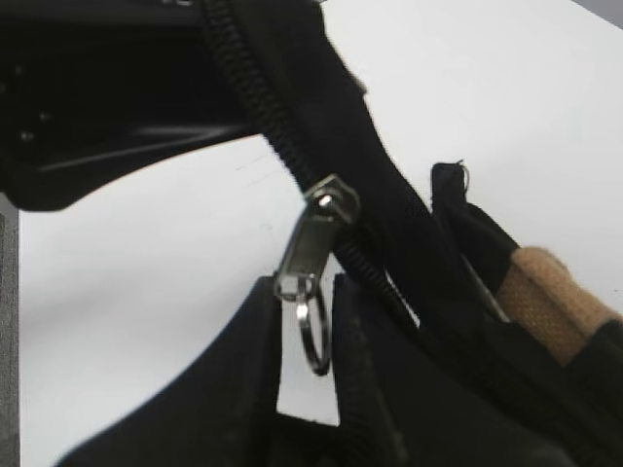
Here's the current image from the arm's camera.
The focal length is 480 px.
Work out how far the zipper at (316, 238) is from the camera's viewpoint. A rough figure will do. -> Somewhere near 10 centimeters.
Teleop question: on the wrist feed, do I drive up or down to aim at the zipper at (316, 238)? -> Up, in the image.
